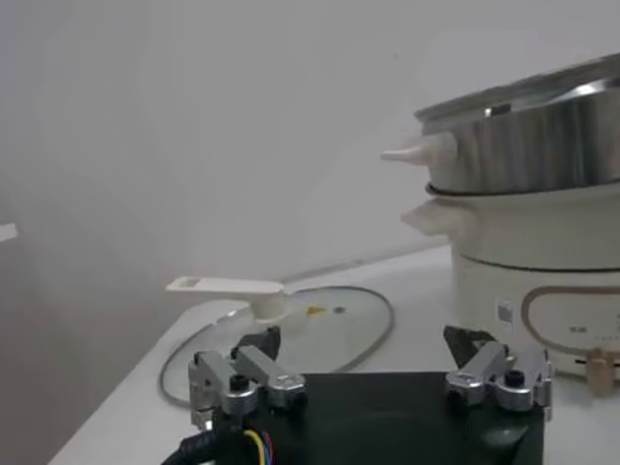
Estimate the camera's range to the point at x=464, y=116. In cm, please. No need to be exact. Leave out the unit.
29
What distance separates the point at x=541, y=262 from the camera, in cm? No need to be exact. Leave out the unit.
28
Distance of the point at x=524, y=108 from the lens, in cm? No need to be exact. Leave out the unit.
25
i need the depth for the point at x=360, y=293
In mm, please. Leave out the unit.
581
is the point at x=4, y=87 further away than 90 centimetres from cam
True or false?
False.
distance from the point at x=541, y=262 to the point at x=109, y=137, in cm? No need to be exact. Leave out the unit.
69
